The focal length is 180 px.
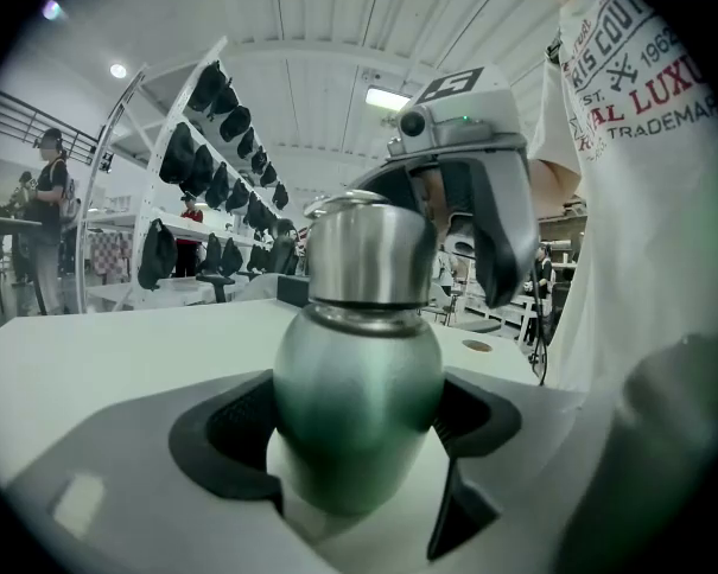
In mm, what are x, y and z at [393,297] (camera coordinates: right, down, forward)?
(13, 4, 67)

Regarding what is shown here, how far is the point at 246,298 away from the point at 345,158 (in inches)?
122.14

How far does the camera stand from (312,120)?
194.1 centimetres

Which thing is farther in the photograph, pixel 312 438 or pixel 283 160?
pixel 283 160

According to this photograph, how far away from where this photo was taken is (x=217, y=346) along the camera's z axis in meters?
0.203

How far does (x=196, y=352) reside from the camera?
6.91 inches

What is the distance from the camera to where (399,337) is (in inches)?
2.68

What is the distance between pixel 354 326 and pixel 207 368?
0.207 metres

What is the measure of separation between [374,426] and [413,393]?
2.0cm

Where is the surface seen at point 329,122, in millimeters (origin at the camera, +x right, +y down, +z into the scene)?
(-414, -2380, 2002)

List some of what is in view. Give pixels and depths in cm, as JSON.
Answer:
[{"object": "steel lid", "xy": [370, 253], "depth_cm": 6.5}]

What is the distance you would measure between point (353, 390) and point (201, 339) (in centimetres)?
27.8

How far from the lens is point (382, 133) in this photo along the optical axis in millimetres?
2165

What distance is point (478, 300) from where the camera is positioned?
4215mm

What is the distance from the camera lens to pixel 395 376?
6.3 cm

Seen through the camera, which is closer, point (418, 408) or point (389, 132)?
point (418, 408)

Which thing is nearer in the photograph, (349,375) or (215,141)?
(349,375)

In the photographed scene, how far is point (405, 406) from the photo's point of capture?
2.46 inches
